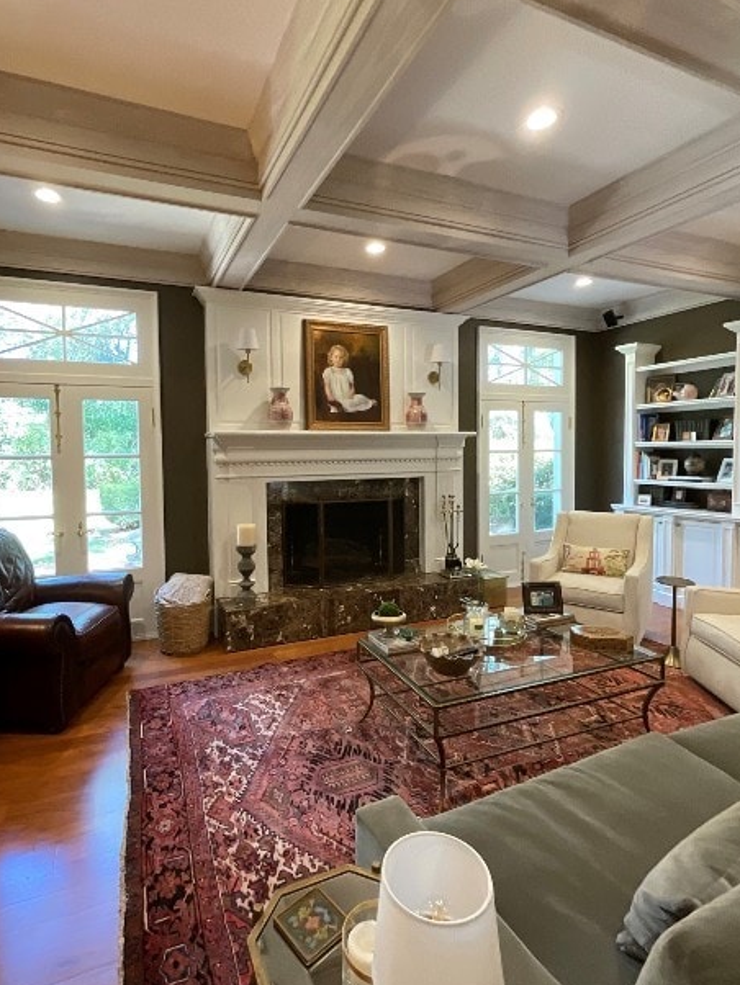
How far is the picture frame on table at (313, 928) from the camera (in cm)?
101.4
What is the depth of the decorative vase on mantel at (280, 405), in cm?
412.5
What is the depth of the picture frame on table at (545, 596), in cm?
311.1
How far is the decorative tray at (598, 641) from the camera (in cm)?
261.9
